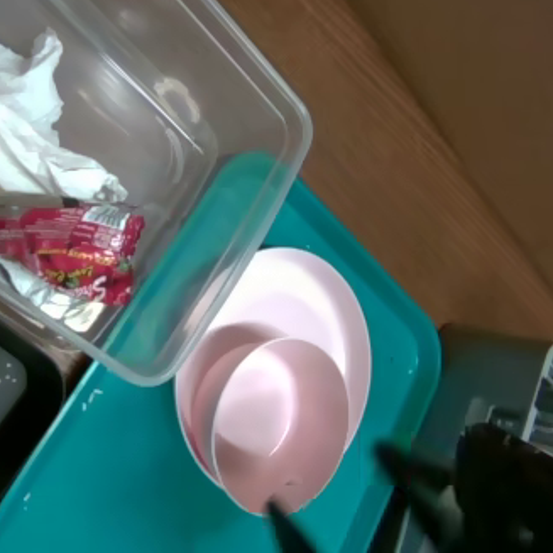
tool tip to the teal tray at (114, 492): 297 mm
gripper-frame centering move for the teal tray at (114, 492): 55 mm to the left; 228 mm down
